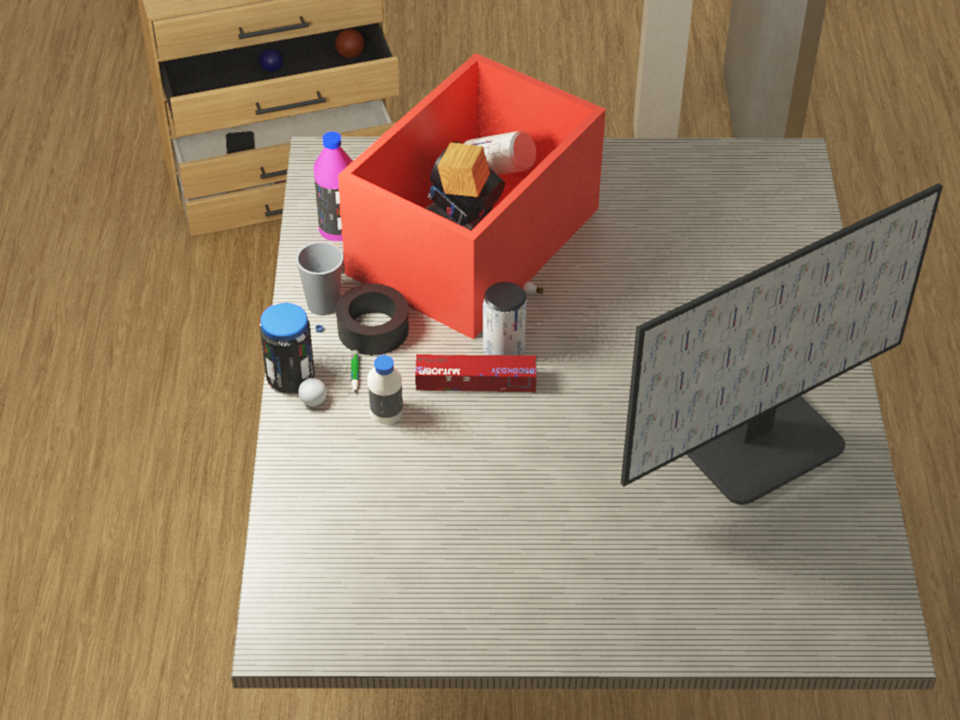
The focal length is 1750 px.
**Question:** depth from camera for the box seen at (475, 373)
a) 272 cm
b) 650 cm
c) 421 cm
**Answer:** a

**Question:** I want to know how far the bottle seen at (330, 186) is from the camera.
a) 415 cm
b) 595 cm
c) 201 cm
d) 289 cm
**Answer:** d

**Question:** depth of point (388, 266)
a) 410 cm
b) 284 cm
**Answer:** b

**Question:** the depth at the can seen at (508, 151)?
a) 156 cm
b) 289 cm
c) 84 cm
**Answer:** b

